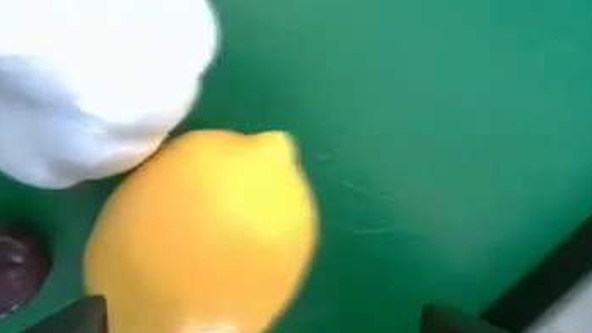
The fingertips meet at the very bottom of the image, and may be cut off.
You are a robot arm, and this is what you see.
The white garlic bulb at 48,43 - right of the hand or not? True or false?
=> False
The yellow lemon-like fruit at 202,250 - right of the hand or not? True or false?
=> False
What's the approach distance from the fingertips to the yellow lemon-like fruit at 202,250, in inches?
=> That'd be 0.3 inches.
